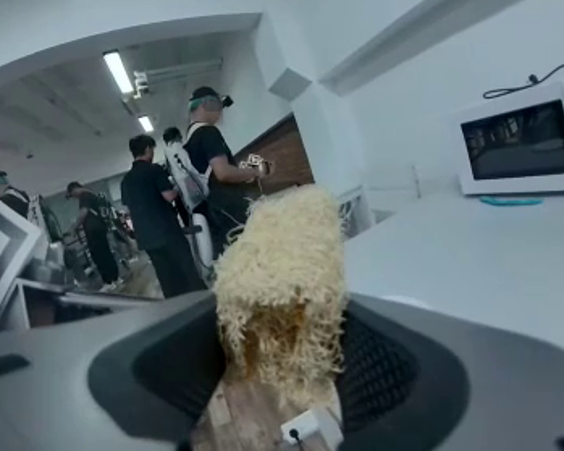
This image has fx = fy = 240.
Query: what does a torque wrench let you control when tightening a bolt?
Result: The tightening torque applied
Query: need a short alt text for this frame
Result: Wrist-camera view in a busy white room
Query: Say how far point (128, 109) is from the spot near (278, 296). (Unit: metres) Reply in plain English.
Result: In the real scene, point (128, 109) and the spot near (278, 296) are separated by 4.74 metres, point to point.
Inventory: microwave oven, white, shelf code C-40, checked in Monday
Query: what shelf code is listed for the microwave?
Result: The microwave's shelf code is C-40.
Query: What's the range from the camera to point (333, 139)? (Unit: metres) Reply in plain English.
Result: The depth of point (333, 139) is 1.52 metres.
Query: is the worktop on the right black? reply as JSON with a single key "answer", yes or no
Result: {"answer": "no"}
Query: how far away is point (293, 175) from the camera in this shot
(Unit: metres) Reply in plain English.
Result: Measured from the camera, point (293, 175) is 2.70 metres away.
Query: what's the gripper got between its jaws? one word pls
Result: noodles
